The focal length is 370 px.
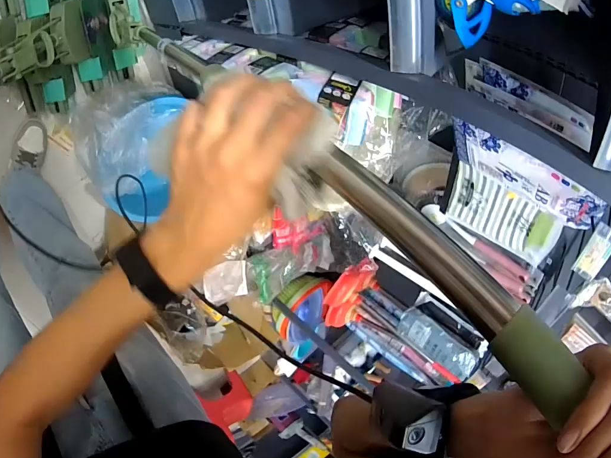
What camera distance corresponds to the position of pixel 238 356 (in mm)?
1665

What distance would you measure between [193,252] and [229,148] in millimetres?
89

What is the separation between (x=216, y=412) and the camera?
224.6cm

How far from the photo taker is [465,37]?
1.370ft

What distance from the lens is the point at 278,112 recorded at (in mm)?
238

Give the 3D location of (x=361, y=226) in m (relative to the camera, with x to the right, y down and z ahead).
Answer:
(0.156, -0.006, 1.013)

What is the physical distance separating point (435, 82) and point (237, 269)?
1.054m

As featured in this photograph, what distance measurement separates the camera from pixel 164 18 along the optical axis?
0.814 m

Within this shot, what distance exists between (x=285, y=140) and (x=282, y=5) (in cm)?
48.1

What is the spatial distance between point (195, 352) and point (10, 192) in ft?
3.291

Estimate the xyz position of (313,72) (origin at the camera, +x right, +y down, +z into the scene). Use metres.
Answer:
(0.022, -0.253, 0.568)

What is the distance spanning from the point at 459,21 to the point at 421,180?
1.829 feet

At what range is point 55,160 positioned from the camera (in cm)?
102.5

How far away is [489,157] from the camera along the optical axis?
0.529 m

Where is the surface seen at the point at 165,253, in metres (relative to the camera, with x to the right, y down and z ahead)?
(-0.108, 0.020, 0.272)

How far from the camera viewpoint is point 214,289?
1.314 m

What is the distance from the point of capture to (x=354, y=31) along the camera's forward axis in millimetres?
655
